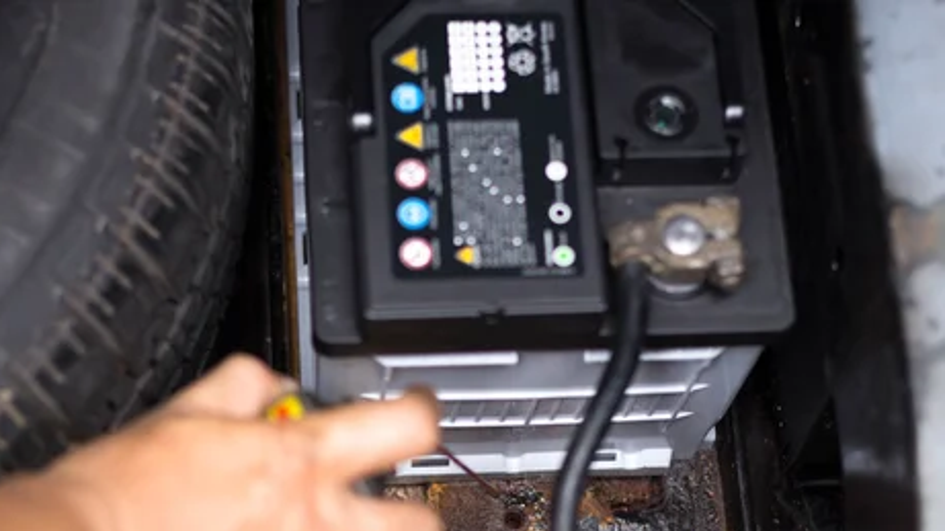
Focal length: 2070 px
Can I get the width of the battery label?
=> 71 millimeters
